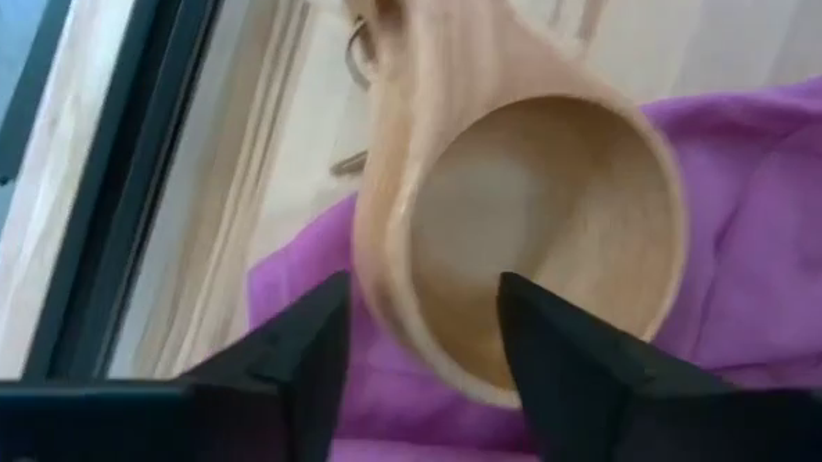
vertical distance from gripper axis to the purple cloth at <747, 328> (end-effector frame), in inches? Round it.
2 down
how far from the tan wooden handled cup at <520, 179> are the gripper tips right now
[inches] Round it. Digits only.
3
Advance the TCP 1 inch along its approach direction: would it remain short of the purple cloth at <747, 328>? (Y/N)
Y
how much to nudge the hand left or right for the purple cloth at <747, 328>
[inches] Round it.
6 right
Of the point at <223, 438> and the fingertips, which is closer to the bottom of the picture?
the point at <223, 438>
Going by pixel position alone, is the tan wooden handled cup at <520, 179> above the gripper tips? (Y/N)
Y
